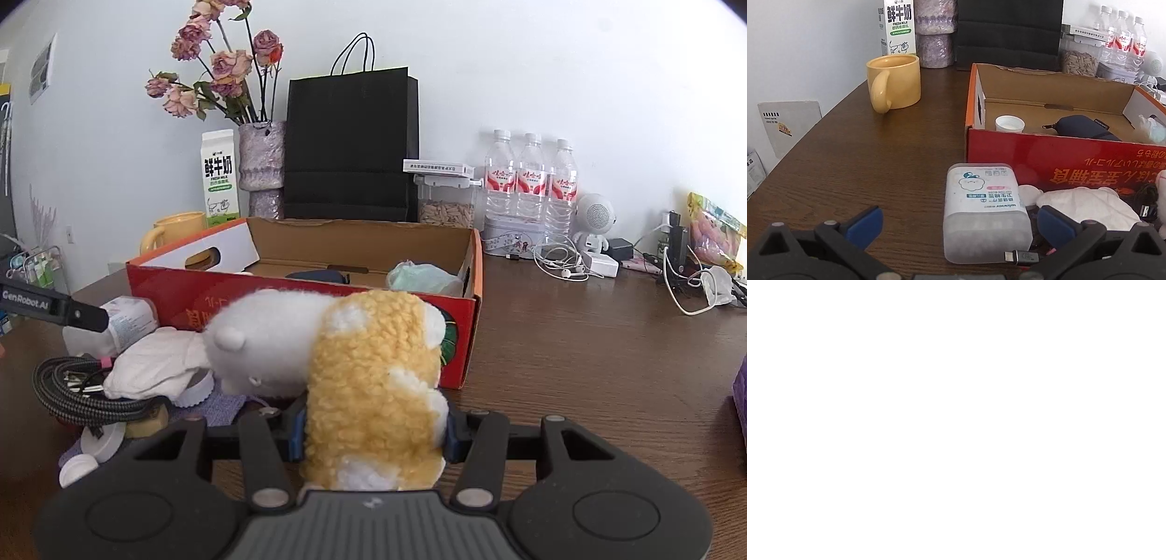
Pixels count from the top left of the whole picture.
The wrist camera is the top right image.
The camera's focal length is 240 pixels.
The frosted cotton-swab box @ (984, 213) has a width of 0.062 m.
